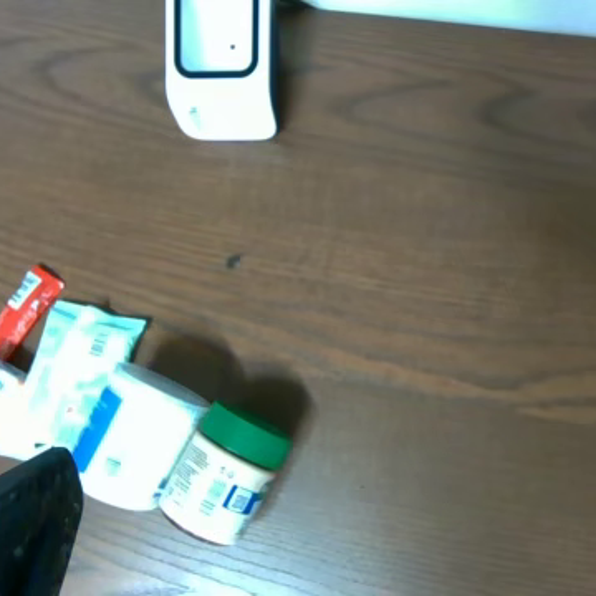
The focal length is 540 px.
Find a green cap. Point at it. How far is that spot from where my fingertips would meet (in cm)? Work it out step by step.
Where the fingertips would meet: pixel (339, 493), depth: about 9.5 cm
Green cap: pixel (240, 432), depth: about 37.2 cm
Forward = object depth - fingertip depth = 37.2 - 9.5 = 27.7 cm
Right of the fingertips: about -6.9 cm
Down from the fingertips: about 6.0 cm
Straight-line distance = sqrt(forward^2 + right^2 + down^2) = sqrt(27.7^2 + (-6.9)^2 + 6.0^2) = 29.2 cm
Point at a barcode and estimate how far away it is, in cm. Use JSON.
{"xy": [32, 280], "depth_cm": 47.5}
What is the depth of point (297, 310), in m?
0.46
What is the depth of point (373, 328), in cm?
44.8
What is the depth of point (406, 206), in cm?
47.2
